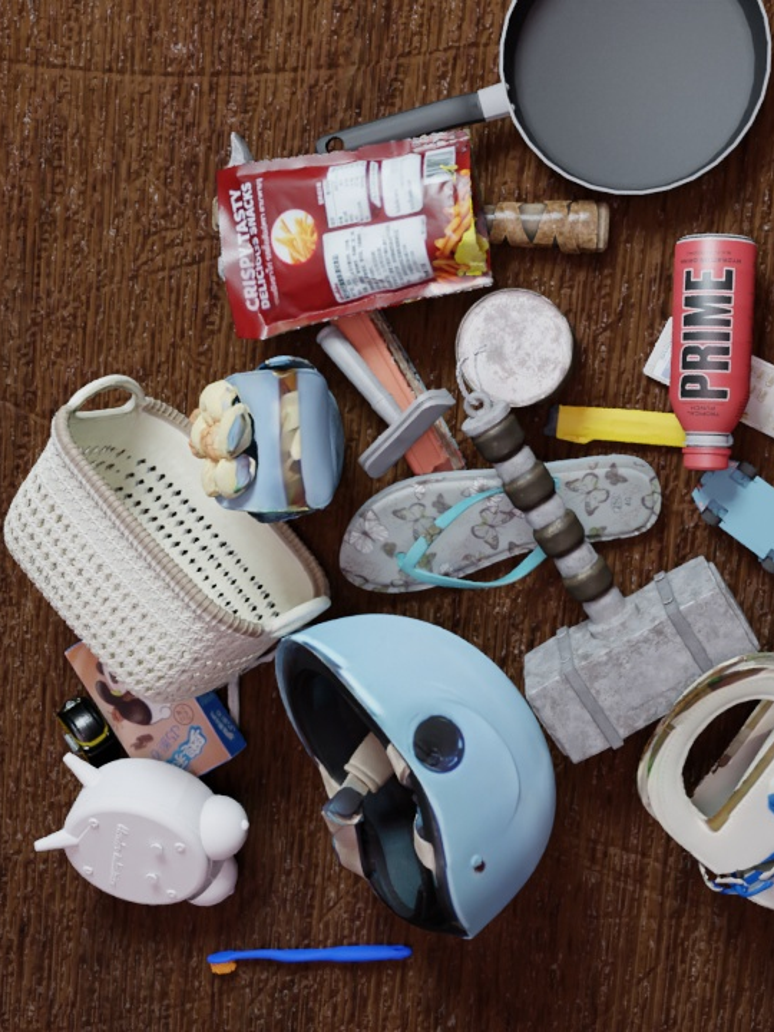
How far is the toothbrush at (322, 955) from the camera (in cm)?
114.2
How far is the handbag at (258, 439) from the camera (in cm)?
100.3
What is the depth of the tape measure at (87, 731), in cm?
111.5
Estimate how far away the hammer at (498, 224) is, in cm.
105.0
